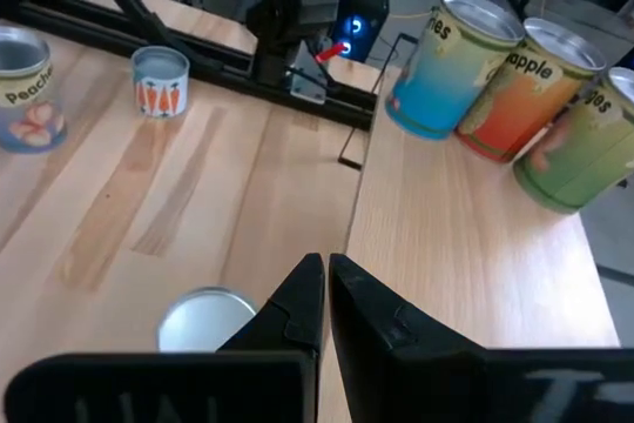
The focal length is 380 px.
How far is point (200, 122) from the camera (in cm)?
48.4
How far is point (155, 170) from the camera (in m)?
0.419
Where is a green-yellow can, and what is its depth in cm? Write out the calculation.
Position in the image: (611, 134)
Edge pixels: (567, 113), (627, 174)
Apparent size = sqrt((627 - 567)^2 + (174 - 113)^2) = 86 px
True size ≈ 6.3 cm
Depth = focal length * true size / apparent size = 380 * 6.3 / 86 = 27.8 cm
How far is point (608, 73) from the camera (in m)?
0.276
